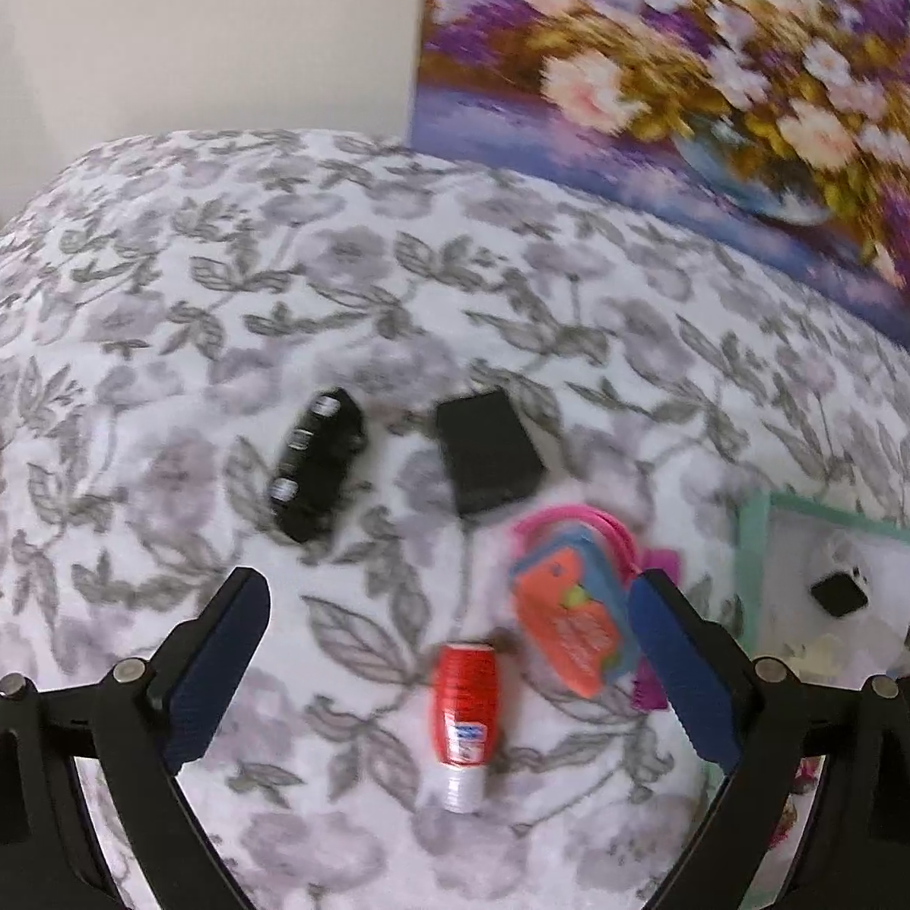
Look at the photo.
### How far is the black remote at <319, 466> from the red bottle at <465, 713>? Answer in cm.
12.4

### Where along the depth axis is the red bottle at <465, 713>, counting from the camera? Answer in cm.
16.6

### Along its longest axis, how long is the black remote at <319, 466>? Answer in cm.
7.2

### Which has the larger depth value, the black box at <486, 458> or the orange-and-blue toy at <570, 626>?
black box

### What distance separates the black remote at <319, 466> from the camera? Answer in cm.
20.5

